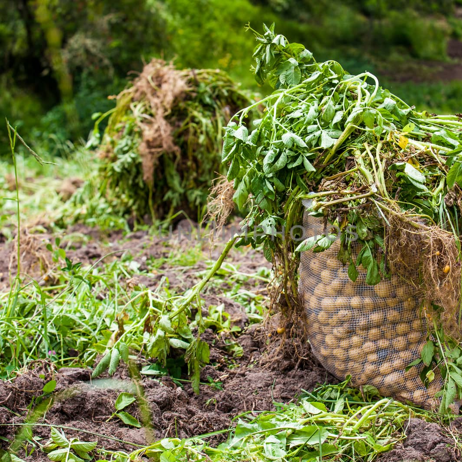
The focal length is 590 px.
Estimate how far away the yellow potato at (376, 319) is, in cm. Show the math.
Edge pixels: (365, 320), (384, 320)
Physical size ≈ 6.6 cm
Apparent size = 384 - 365 = 19 px
Distance = focal length · physical size / apparent size = 590 · 6.6 / 19 = 204.9 cm
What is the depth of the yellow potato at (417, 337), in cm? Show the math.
Edge pixels: (407, 335), (425, 340)
Physical size ≈ 6.6 cm
Apparent size = √((425 - 407)² + (340 - 335)²) = 19 px
Distance = focal length · physical size / apparent size = 590 · 6.6 / 19 = 204.9 cm
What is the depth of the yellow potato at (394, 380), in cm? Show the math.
Edge pixels: (379, 388), (404, 372)
Physical size ≈ 10.5 cm
Apparent size = √((404 - 379)² + (388 - 372)²) = 30 px
Distance = focal length · physical size / apparent size = 590 · 10.5 / 30 = 206.5 cm
